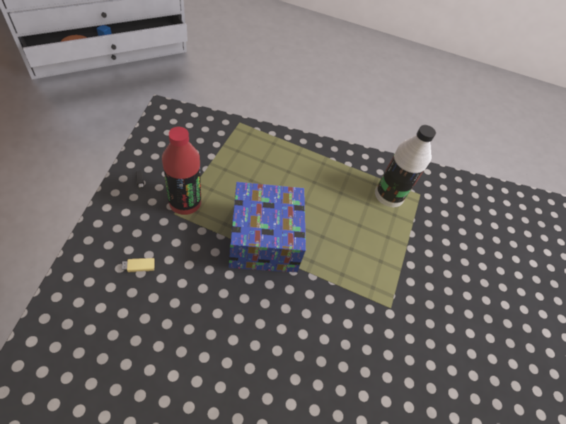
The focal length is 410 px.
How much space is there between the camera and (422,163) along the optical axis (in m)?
0.738

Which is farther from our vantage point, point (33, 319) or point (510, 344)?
point (510, 344)

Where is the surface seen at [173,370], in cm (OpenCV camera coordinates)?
(-16.4, 23.8, 61.0)

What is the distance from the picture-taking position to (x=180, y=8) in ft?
7.579

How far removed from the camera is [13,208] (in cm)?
176.4

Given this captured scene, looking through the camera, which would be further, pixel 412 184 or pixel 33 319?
pixel 412 184

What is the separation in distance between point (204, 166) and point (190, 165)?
176 mm

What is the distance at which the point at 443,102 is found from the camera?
103.04 inches

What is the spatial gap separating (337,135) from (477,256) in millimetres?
1589

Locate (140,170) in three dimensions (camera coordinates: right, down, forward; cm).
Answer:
(-28.1, -8.2, 80.2)

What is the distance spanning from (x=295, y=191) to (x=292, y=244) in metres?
0.111

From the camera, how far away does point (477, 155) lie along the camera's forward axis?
237.8cm

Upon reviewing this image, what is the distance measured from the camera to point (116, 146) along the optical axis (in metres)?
2.037

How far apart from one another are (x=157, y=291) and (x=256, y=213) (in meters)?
0.209

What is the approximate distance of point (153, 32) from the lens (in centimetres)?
222.6

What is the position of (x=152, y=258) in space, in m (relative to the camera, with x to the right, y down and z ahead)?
(-0.223, 0.080, 0.696)

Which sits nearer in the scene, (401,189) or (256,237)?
(256,237)

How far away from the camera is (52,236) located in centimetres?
171.7

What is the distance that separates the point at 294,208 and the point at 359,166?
0.865ft

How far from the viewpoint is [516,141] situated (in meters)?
2.495

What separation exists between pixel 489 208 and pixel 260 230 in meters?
0.533
